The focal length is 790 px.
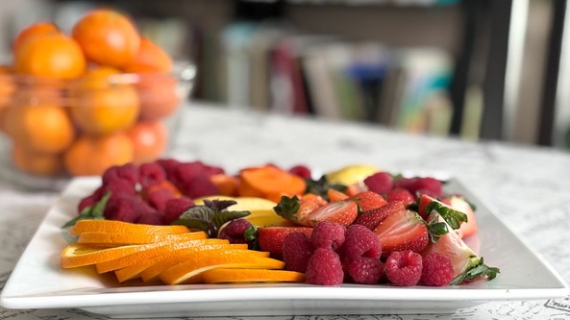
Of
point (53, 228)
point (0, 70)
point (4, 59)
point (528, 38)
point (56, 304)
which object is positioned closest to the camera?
point (56, 304)

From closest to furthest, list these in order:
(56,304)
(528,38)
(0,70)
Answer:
1. (56,304)
2. (0,70)
3. (528,38)

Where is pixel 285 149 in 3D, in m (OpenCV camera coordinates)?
(0.00, -0.01, 1.09)

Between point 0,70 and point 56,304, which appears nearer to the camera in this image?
point 56,304

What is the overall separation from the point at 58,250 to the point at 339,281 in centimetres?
24

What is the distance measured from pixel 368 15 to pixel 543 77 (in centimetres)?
122

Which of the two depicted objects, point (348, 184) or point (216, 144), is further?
point (216, 144)

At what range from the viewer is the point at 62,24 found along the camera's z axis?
2597 millimetres

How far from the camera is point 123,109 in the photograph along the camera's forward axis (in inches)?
33.8

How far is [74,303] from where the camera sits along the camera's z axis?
1.66 feet

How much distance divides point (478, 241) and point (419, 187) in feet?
0.22

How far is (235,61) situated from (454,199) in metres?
1.77

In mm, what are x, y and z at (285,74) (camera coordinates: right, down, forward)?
(0, -248, 2287)

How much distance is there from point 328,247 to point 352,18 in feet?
6.40

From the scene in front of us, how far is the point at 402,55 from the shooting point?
2146 millimetres

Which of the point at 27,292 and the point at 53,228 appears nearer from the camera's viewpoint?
the point at 27,292

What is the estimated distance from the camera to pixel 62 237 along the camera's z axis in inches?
25.4

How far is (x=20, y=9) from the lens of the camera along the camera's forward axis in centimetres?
275

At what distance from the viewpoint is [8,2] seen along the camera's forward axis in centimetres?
274

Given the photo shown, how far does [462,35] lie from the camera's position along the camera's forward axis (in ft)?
7.01

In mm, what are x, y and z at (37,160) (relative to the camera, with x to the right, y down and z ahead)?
(-272, 1, 869)

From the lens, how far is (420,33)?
227 centimetres

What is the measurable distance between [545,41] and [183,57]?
108 centimetres
